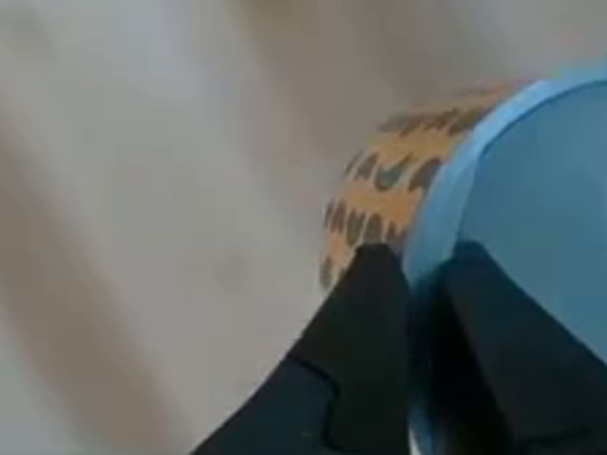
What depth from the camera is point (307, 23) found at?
0.344 meters

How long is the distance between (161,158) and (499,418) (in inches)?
11.04

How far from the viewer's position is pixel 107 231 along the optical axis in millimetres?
332

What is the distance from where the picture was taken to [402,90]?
1.166 feet

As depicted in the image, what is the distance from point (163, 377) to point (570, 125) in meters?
0.251

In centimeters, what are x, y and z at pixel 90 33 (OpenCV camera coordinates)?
(-8.0, -7.3, 32.5)

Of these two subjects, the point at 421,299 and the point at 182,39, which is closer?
the point at 421,299

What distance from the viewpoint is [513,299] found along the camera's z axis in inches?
3.42

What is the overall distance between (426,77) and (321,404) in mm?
305

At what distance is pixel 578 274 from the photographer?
4.74 inches

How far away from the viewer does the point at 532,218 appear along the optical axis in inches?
4.64

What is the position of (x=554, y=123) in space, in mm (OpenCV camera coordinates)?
(34, -14, 117)

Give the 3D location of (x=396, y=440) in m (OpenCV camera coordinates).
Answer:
(0.007, 0.015, 0.064)

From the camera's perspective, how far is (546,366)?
2.88 inches

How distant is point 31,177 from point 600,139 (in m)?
0.249

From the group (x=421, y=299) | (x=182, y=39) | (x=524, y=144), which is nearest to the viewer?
(x=421, y=299)

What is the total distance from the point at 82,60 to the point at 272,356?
135mm

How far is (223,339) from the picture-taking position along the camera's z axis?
1.135 feet

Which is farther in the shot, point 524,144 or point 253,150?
point 253,150

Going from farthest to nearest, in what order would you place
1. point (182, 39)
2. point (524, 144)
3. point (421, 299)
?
point (182, 39), point (524, 144), point (421, 299)

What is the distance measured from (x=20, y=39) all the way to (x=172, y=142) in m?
0.067

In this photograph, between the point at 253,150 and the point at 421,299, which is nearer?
the point at 421,299

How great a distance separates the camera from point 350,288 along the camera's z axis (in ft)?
0.299
